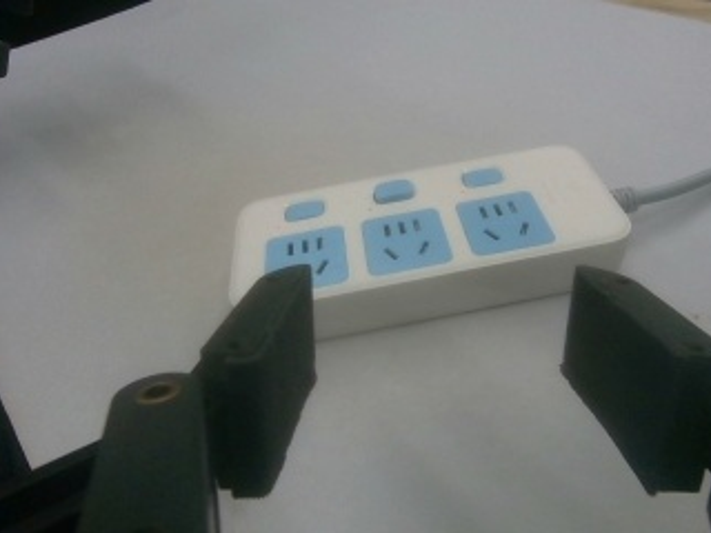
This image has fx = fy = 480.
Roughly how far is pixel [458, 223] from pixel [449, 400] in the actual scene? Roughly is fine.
0.07 m
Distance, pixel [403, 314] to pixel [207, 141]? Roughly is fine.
0.21 m
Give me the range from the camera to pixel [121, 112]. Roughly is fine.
0.39 m
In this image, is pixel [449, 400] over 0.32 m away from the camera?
no
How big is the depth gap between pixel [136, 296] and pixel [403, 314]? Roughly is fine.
0.05 m
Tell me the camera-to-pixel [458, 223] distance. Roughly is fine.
0.20 m
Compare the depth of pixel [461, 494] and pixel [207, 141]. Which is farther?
pixel [207, 141]
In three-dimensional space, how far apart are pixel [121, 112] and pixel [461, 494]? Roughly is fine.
0.37 m
